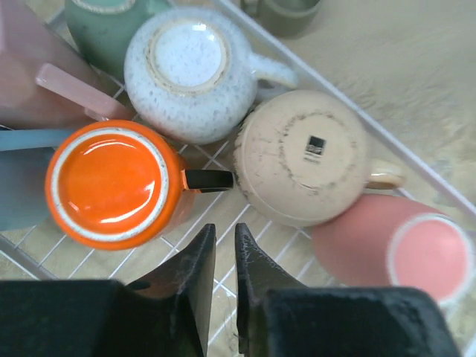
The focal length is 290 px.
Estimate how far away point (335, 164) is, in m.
0.182
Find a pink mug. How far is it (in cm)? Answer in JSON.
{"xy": [389, 241], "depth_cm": 17.0}
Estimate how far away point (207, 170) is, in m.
0.204
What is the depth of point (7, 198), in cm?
19.1
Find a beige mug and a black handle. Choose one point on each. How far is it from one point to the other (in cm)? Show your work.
Beige mug: at (305, 165), depth ≈ 18.0 cm
Black handle: at (207, 181), depth ≈ 20.2 cm
Offset across the image ≈ 6.4 cm
Depth offset = 20.2 − 18.0 = 2.2 cm
Straight-line distance = √(offset across the image² + depth offset²) = √(6.4² + 2.2²) = 6.8 cm
